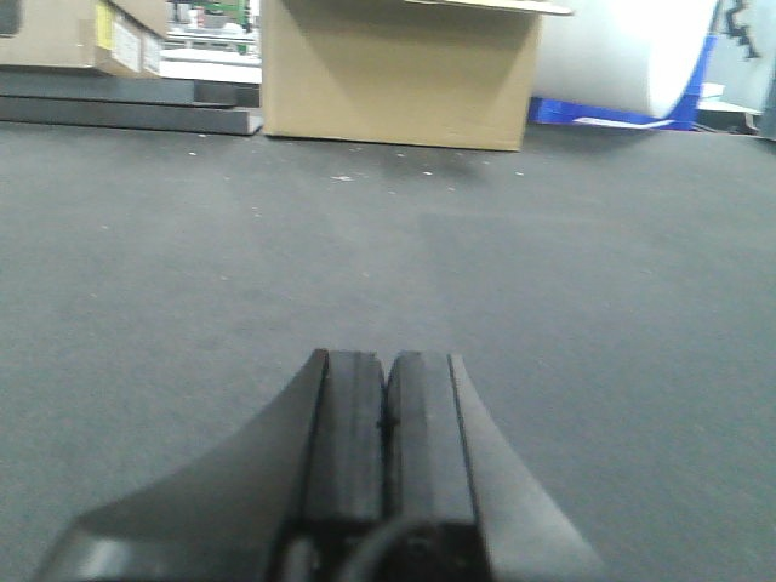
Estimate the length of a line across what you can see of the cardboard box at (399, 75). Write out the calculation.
Physical size ≈ 43.9 cm
Endpoints: (263, 75), (532, 75)
Size in the image = 532 - 263 = 269 px
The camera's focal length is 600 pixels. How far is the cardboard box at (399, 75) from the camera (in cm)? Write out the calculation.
Distance from the camera = focal length * physical size / size in the image = 600 * 43.9 / 269 = 97.9 cm
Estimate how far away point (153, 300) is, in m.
0.442
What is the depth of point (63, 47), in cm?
90.7
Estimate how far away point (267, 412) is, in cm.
9.8
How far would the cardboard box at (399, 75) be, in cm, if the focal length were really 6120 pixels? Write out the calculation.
Distance from the camera = focal length * physical size / size in the image = 6120 * 43.9 / 269 = 998.8 cm
